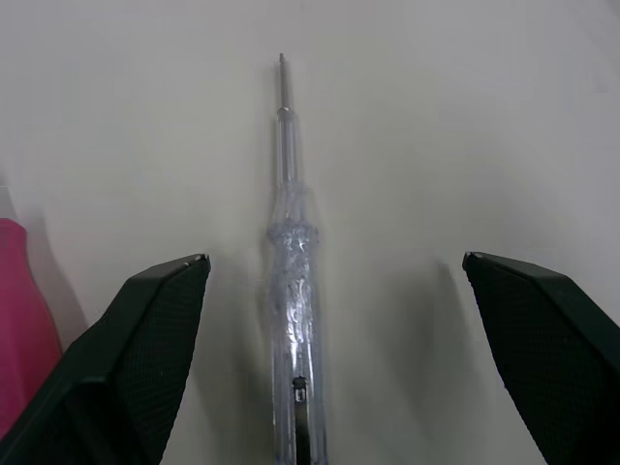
Question: Camera distance of point (x=273, y=254)?
Answer: About 11cm.

Question: Camera distance of point (x=199, y=263)?
Answer: About 9cm.

Question: Camera distance of point (x=41, y=264)?
Answer: About 12cm.

Question: Camera distance of point (x=171, y=292)?
Answer: About 8cm.

